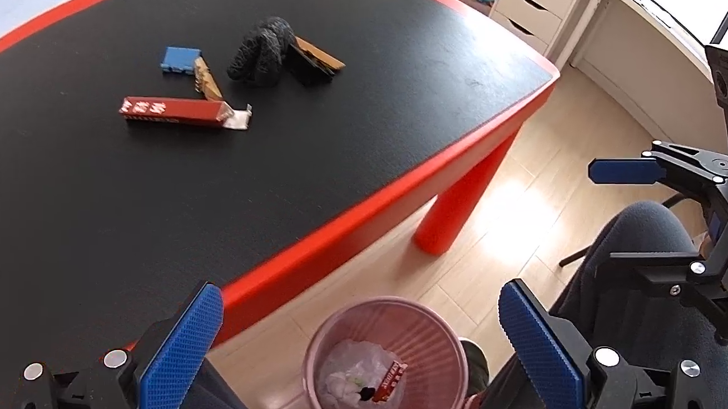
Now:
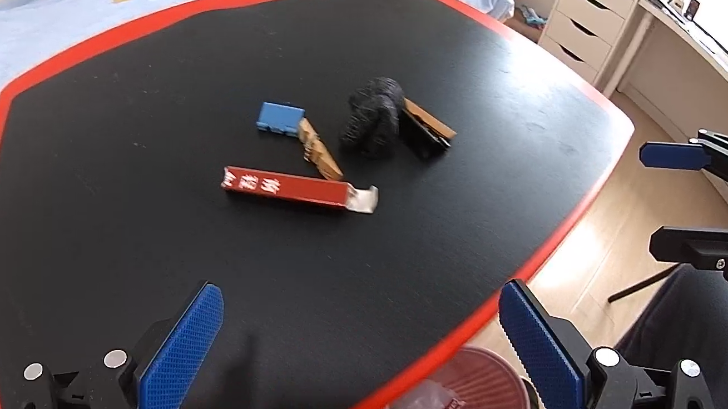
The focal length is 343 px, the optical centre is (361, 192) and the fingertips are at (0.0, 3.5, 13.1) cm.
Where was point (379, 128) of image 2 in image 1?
[260, 56]
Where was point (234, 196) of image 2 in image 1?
[131, 122]
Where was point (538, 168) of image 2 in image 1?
[433, 96]
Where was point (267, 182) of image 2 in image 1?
[155, 106]
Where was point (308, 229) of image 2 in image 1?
[190, 145]
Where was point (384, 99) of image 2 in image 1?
[266, 31]
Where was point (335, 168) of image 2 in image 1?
[216, 92]
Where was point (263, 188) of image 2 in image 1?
[152, 111]
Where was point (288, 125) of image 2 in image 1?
[186, 64]
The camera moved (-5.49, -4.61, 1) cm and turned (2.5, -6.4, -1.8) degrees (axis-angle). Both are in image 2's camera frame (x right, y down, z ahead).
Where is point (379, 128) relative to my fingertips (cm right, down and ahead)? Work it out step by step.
Same point in image 1: (260, 56)
Lens distortion: too large to triangulate
Estimated depth ≈ 22.4 cm
Right of the camera = (x - centre x) × depth / focal length = (379 - 361) × 22.4 / 343 = 1.2 cm
Down from the camera = (y - centre y) × depth / focal length = (128 - 192) × 22.4 / 343 = -4.2 cm
Offset = (right, down, depth) - fingertips = (1.2, -4.2, 22.4) - (0.0, 3.5, 13.1) = (1.2, -7.7, 9.3) cm
Between the fingers? no
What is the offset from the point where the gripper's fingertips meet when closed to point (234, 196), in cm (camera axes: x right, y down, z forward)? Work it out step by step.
Same point in image 1: (131, 122)
Lens distortion: too large to triangulate
Estimated depth ≈ 20.4 cm
Right of the camera ≈ -7.9 cm
Down from the camera ≈ 0.3 cm
Offset = (right, down, depth) - fingertips = (-7.9, 0.3, 20.4) - (0.0, 3.5, 13.1) = (-7.9, -3.2, 7.3) cm
Between the fingers? no
